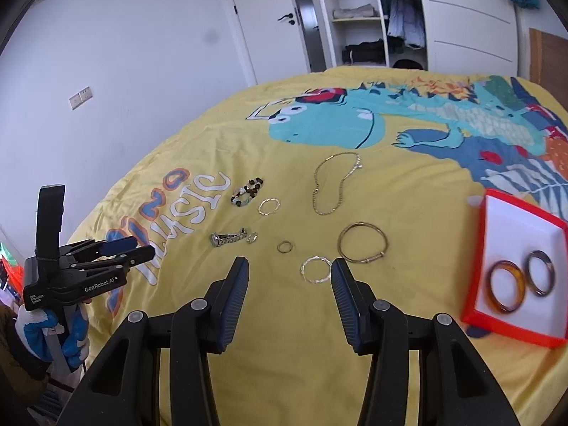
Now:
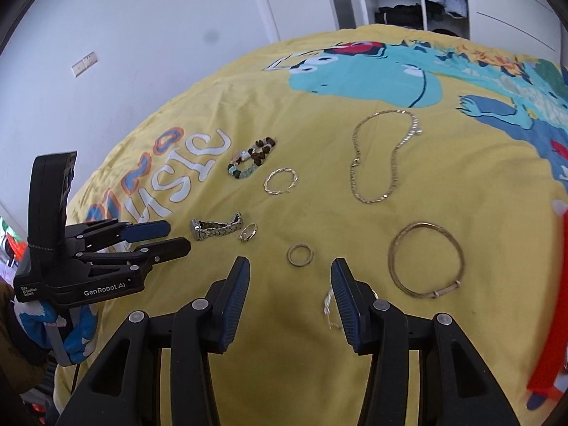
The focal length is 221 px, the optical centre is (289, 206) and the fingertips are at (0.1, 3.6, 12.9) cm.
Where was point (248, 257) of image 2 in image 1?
[247, 257]
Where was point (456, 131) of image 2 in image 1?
[389, 162]
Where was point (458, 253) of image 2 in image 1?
[383, 237]
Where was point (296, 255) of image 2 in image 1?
[282, 247]
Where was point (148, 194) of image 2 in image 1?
[169, 219]
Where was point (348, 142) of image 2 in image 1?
[311, 178]
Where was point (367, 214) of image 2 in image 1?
[323, 221]
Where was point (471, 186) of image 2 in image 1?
[394, 197]
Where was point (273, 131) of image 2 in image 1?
[261, 173]
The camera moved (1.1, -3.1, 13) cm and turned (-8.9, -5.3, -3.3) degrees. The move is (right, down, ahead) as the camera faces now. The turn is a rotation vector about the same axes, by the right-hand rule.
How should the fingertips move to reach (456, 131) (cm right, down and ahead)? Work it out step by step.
Match in image 1: (389, 162)
Lens distortion: too large to triangulate
Depth ≈ 21.2 cm
Right of the camera ≈ 21.6 cm
Down from the camera ≈ -9.7 cm
From the fingertips = (right, down, depth) − fingertips = (21.6, -9.7, 21.2) − (0.1, 3.6, 12.9) = (21.5, -13.3, 8.3) cm
Between the fingers? no
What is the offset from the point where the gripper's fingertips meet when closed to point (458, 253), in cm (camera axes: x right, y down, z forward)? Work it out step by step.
Match in image 1: (383, 237)
Lens distortion: too large to triangulate
Depth ≈ 13.8 cm
Right of the camera ≈ 13.8 cm
Down from the camera ≈ 3.8 cm
From the fingertips = (right, down, depth) − fingertips = (13.8, 3.8, 13.8) − (0.1, 3.6, 12.9) = (13.7, 0.2, 0.9) cm
Between the fingers? no
